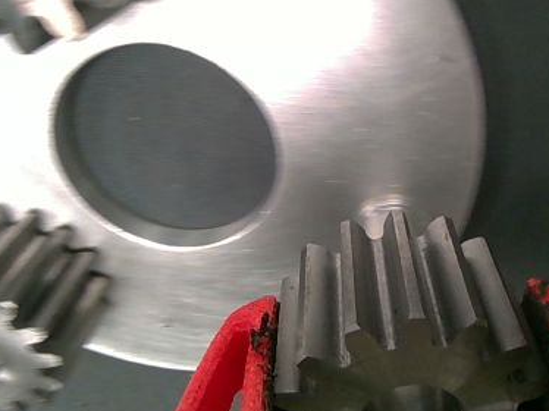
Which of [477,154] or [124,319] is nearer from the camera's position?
[477,154]

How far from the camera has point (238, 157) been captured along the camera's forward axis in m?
0.132

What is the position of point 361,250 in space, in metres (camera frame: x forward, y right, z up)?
(0.093, 0.014, -0.007)

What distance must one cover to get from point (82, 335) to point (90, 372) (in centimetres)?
4.5

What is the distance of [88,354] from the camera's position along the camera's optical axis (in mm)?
175

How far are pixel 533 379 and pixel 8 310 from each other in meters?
0.100

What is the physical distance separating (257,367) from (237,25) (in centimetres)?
6.4

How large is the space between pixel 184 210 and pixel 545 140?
0.285ft

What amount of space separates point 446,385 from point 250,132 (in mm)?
69

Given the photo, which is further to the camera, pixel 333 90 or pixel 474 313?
pixel 333 90

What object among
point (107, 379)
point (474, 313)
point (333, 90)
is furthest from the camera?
point (107, 379)

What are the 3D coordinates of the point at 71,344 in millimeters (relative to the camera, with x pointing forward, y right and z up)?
(135, -44, -30)

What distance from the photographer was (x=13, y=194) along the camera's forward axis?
0.140 meters

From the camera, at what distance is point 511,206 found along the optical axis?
12.8 cm

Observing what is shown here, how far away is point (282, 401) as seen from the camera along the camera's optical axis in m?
0.085

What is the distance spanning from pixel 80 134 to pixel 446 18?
0.281 ft

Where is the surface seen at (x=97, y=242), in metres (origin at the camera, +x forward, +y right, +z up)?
(0.144, -0.042, -0.009)

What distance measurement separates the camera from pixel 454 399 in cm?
8.7

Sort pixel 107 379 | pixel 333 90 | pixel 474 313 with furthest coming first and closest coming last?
pixel 107 379 → pixel 333 90 → pixel 474 313

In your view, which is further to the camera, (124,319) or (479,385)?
(124,319)

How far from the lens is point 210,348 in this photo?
0.086 metres

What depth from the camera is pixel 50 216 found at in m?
0.142

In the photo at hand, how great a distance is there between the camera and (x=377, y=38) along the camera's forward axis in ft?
0.350
